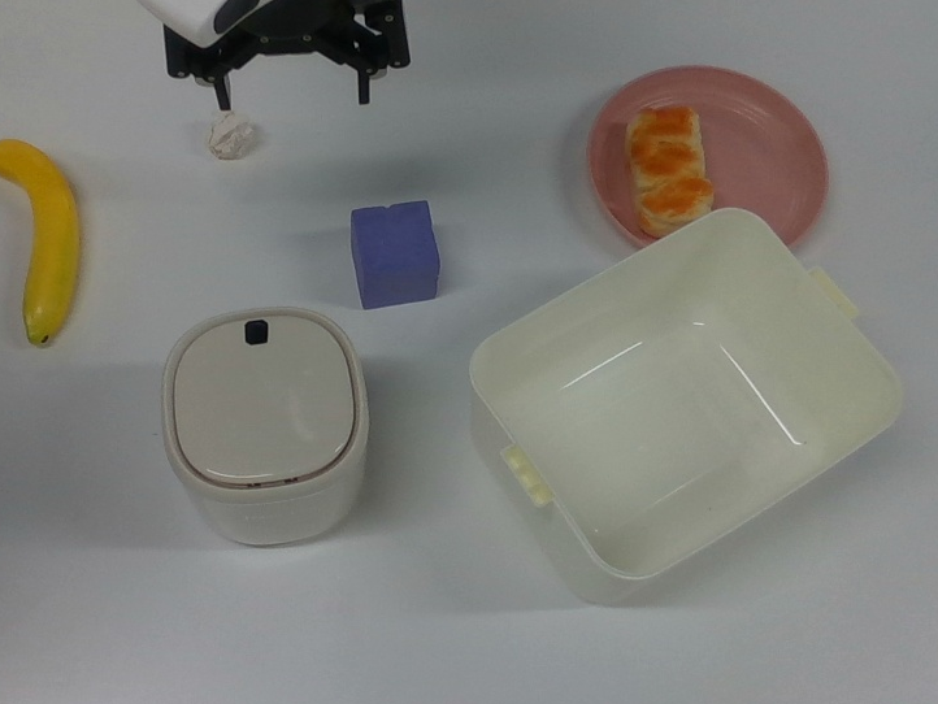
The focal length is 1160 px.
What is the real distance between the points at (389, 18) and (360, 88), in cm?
8.0
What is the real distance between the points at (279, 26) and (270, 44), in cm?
4.6
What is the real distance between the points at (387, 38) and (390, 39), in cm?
0.2
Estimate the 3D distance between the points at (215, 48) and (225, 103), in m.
0.040
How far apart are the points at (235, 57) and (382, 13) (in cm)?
9.5
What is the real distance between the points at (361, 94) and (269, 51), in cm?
7.7
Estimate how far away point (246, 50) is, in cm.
69.9
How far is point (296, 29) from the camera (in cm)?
65.0
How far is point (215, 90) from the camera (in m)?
0.757
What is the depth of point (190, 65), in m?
0.727
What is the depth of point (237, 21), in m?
0.654
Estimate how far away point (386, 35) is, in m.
0.703
